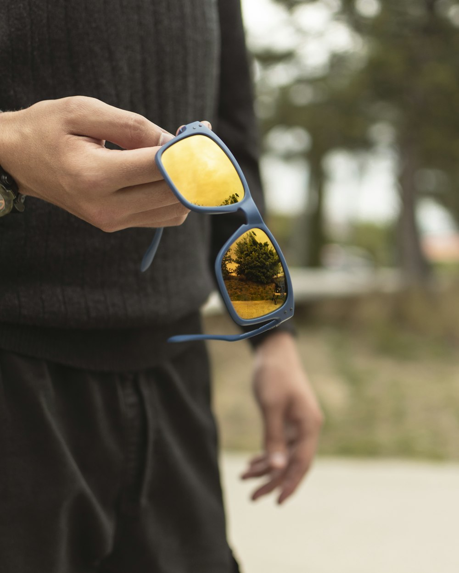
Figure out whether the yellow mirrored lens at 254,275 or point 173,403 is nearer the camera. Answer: yellow mirrored lens at 254,275
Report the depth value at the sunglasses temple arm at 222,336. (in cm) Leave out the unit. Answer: 53.6
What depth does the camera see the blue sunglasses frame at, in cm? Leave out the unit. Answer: 52.8
